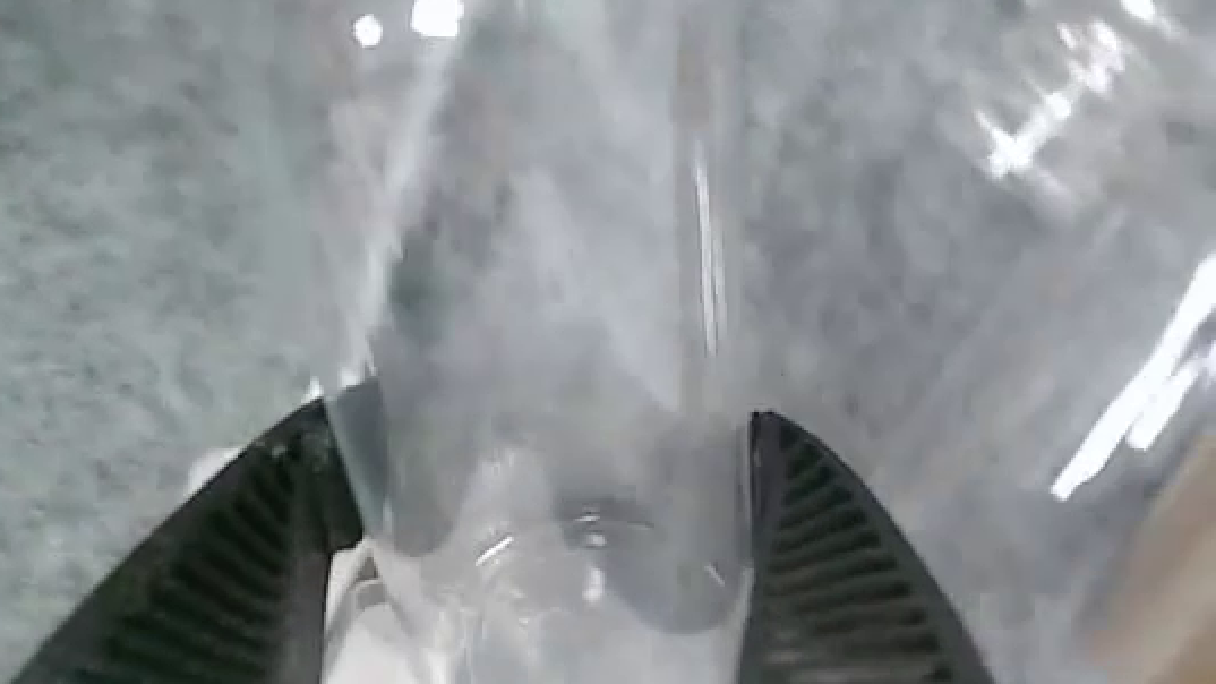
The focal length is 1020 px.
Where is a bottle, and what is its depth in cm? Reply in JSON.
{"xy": [494, 5], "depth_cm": 10.7}
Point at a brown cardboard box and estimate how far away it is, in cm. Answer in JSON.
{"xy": [1158, 630], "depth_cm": 16.4}
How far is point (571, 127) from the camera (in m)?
0.112
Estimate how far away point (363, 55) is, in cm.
10.8
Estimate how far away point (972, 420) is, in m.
0.145
